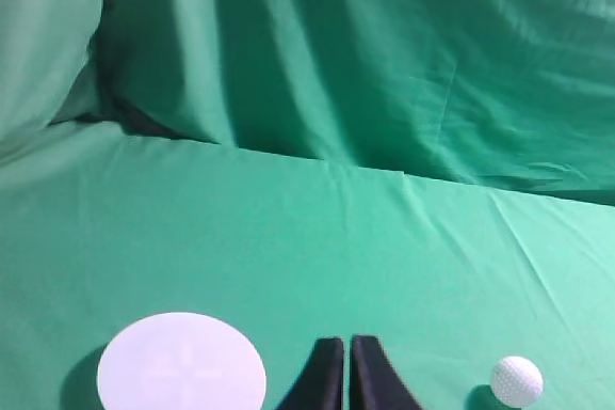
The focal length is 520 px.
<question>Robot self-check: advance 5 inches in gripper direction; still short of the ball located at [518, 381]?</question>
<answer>yes</answer>
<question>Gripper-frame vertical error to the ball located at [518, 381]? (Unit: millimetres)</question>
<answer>down 176 millimetres</answer>
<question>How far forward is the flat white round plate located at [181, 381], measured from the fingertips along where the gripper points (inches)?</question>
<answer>about 8.4 inches</answer>
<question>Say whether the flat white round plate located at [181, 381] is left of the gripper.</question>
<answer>yes</answer>
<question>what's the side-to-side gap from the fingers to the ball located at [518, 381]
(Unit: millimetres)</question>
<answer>right 133 millimetres</answer>
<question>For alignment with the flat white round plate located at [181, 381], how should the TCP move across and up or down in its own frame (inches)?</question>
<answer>left 4.6 inches, then down 6.2 inches</answer>
